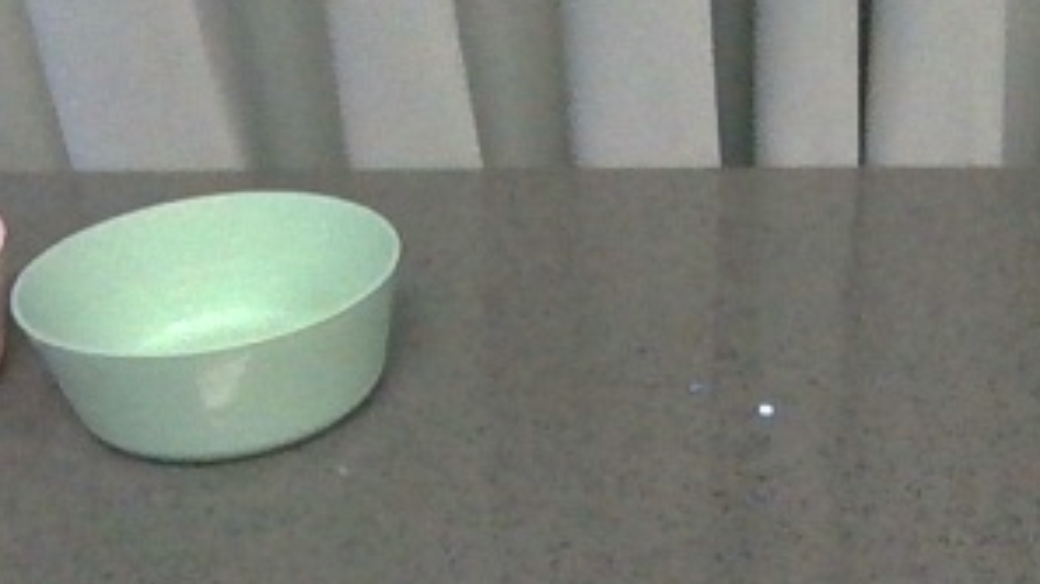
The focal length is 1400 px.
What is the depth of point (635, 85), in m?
0.617
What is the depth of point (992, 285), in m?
0.524
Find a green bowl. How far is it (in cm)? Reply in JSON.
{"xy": [250, 285], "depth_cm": 49.5}
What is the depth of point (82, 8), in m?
0.603
